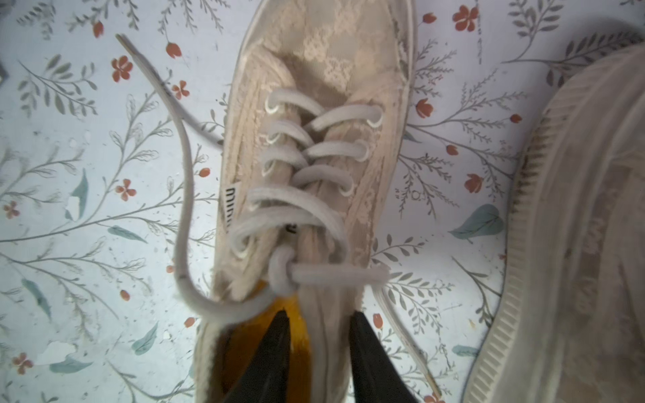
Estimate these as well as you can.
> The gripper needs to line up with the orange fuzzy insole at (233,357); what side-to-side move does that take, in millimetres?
34 mm left
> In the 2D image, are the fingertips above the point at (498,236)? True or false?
false
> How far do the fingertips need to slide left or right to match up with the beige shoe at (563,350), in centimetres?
11.1 cm right
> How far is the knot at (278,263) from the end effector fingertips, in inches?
approx. 1.6 in
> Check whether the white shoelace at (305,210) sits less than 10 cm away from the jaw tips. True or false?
true
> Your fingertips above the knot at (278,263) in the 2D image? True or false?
false
